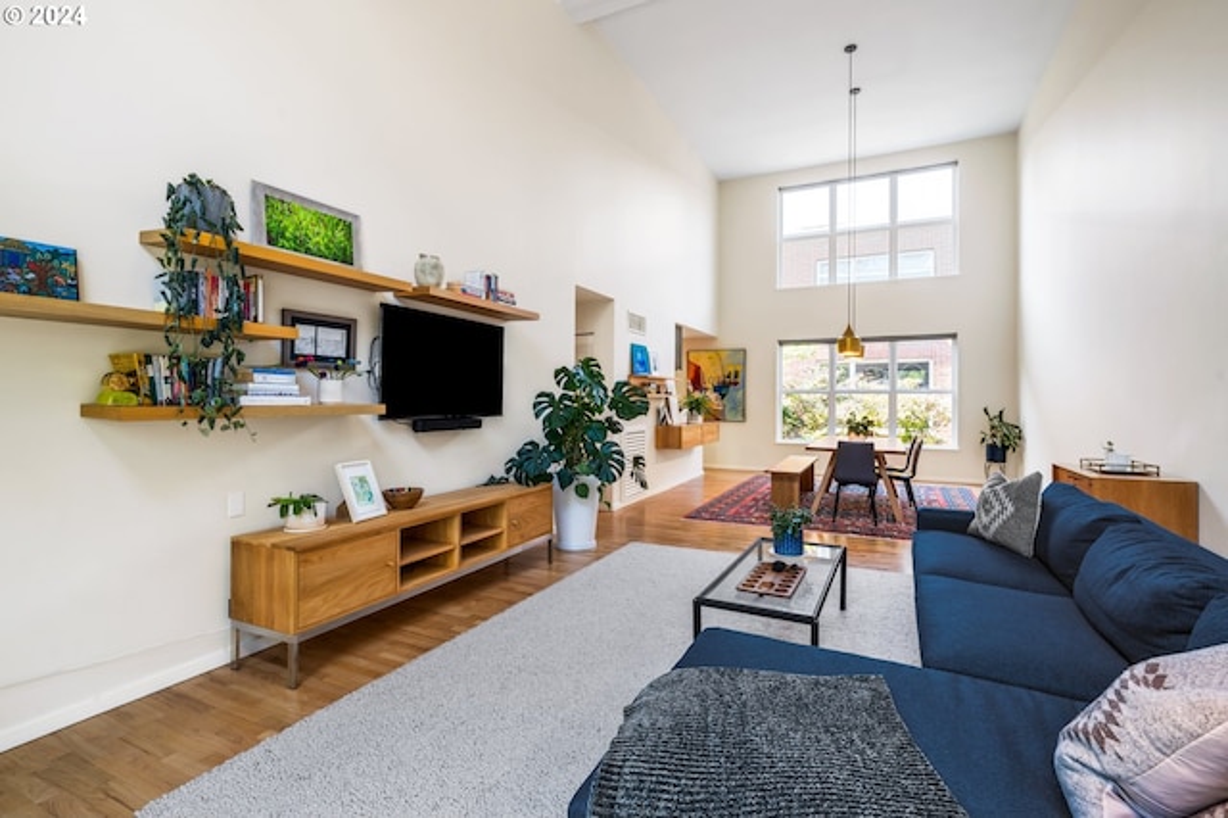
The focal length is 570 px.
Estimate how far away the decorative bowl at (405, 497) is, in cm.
311.1
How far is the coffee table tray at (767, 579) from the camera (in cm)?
263.4
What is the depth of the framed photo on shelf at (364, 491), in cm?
291.0
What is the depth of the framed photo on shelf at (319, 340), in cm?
295.1
